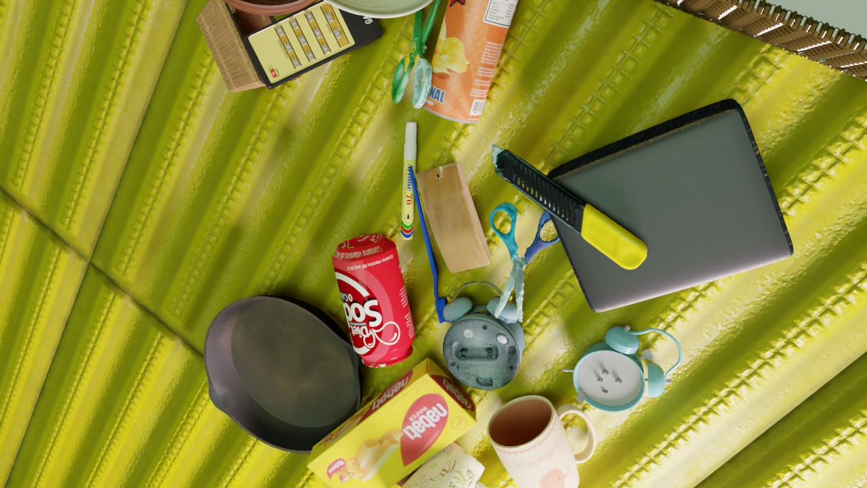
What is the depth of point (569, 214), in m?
0.56
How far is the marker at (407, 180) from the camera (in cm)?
69.3
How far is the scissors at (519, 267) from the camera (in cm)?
65.5
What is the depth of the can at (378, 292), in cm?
72.0
